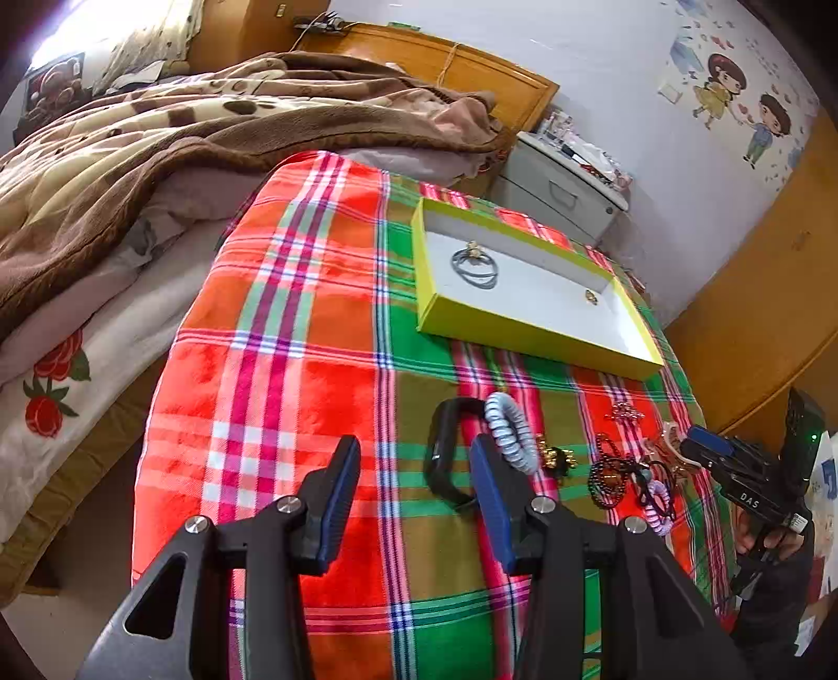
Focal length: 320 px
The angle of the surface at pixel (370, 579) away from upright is 90°.
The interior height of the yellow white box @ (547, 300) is 0.030 meters.
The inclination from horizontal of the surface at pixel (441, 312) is 89°.
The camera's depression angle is 46°.
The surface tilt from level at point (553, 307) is 0°.
